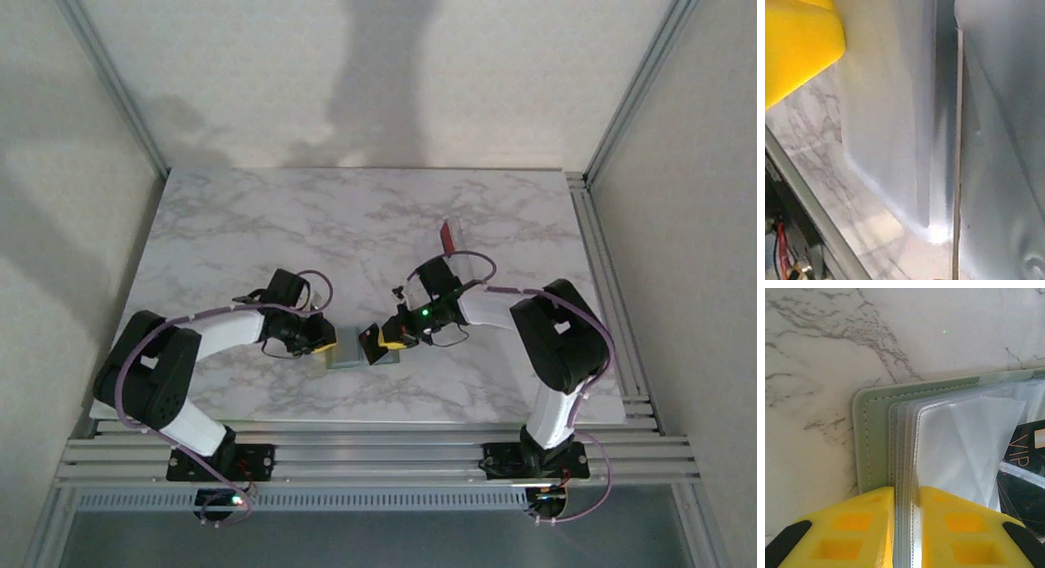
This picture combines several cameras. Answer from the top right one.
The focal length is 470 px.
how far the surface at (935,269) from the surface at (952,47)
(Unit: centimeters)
Looks like 10.8 centimetres.
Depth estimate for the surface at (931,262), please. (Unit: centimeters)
I'd estimate 19.4 centimetres.
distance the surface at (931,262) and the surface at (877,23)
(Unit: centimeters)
roughly 10.4 centimetres
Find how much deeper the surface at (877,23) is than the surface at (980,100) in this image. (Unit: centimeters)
3.0 centimetres.
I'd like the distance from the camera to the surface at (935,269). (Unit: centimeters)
Depth: 19.3 centimetres.
